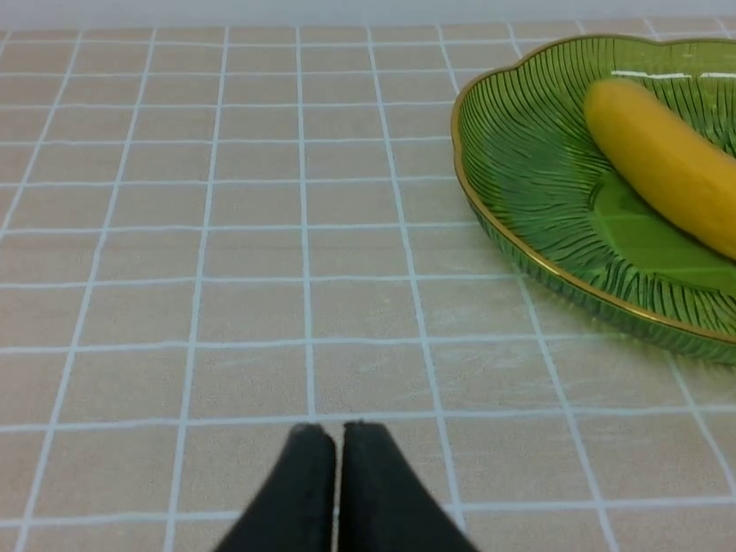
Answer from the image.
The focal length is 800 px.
Estimate how far from the lens pixel (631, 189) is. Measure in inches. -> 16.5
Could you estimate how far pixel (300, 107) is from the camera? Measure in inches. -> 18.4
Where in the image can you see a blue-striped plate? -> Not in the image.
Point to the plate, then give the depth in inches. -> (533, 166), 16.6 in
